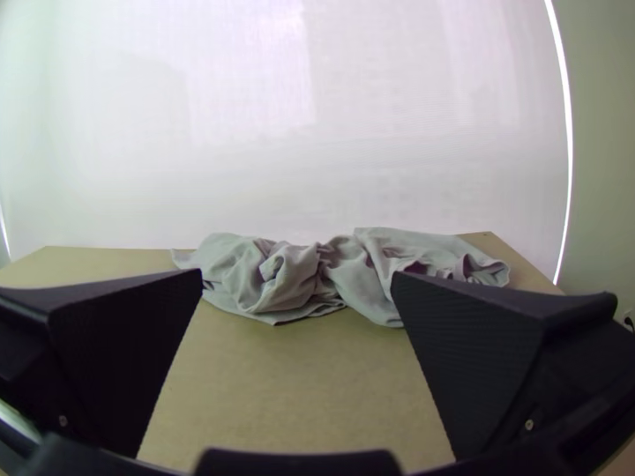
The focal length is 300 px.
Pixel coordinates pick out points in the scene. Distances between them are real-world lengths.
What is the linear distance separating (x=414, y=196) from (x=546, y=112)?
38.2 cm

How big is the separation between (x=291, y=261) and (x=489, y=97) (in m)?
0.510

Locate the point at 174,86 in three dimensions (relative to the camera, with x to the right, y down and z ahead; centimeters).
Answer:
(-29.7, -30.9, 52.2)

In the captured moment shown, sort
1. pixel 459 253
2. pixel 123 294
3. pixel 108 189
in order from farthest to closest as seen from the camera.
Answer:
pixel 108 189 > pixel 459 253 > pixel 123 294

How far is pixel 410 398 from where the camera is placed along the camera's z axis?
218 mm

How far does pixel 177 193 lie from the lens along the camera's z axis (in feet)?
1.957

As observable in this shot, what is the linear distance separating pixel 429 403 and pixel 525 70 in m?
0.650

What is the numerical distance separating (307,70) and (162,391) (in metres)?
0.549

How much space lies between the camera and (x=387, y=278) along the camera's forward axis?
34.8cm

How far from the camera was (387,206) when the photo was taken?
1.896 feet

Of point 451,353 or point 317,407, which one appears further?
point 317,407

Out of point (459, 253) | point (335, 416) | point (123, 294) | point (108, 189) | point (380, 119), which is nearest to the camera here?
point (123, 294)

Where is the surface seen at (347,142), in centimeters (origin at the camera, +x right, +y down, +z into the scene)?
(5.7, -17.7, 54.5)

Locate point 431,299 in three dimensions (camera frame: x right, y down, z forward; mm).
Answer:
(33, 18, 82)

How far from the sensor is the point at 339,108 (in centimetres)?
52.5

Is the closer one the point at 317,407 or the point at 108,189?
the point at 317,407

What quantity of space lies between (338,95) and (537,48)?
487 mm

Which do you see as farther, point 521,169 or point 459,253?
point 521,169

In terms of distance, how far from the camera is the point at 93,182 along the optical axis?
607 millimetres

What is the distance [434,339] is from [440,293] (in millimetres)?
15

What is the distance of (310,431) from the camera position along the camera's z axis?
0.198 meters

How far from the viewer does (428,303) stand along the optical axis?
8.4 cm

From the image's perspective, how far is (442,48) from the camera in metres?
0.471
